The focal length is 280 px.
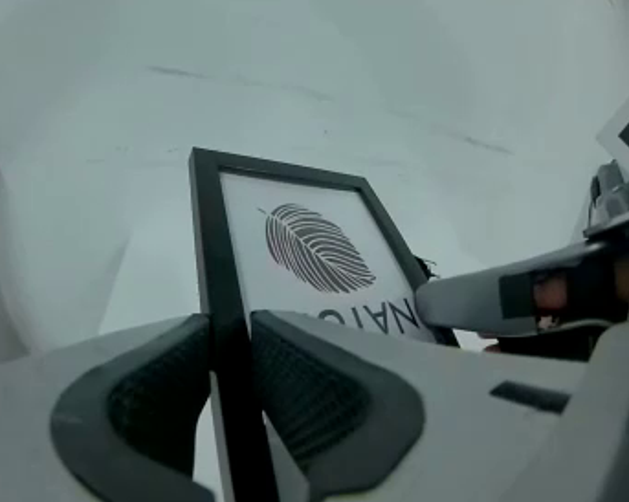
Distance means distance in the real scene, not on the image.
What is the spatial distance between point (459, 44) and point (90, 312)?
105.1 centimetres

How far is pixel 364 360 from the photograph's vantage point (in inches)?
3.30

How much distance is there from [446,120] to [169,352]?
73.6cm

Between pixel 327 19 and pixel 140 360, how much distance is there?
1.812 ft

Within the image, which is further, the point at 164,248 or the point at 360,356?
the point at 164,248

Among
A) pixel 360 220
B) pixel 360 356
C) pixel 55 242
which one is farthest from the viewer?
pixel 55 242

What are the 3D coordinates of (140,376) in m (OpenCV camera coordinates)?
(-0.044, 0.037, 0.065)

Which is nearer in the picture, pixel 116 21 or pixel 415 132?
pixel 116 21

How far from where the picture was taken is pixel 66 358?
5.9 cm

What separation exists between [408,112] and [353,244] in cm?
51.1

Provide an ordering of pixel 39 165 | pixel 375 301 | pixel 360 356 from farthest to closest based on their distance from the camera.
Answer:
pixel 39 165 → pixel 375 301 → pixel 360 356

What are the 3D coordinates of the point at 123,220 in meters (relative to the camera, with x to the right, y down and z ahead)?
(-0.342, -0.042, 0.425)

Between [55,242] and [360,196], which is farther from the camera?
[55,242]

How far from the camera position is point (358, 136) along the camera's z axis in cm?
54.0

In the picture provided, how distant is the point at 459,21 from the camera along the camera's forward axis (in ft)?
1.686

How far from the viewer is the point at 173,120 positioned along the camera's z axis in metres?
0.375

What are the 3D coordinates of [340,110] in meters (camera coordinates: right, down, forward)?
(0.060, -0.260, 0.496)

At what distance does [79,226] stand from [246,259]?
0.465 m

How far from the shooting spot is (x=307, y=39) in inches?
15.75

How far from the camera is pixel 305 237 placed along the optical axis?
166 millimetres

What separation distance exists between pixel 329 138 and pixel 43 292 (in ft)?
2.274

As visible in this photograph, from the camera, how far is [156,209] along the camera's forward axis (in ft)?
1.450

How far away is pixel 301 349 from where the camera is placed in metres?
0.091
